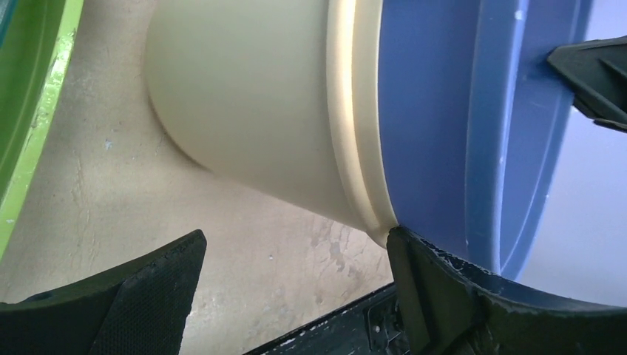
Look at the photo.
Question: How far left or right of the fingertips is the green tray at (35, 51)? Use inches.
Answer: left: 6.5 in

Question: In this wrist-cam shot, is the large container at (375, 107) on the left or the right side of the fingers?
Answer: right

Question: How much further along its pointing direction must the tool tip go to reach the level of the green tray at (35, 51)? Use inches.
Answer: approximately 4.2 in

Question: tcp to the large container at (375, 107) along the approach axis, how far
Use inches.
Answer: approximately 0.5 in

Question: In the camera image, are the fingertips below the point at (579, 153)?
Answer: yes

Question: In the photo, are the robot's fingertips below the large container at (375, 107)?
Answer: yes

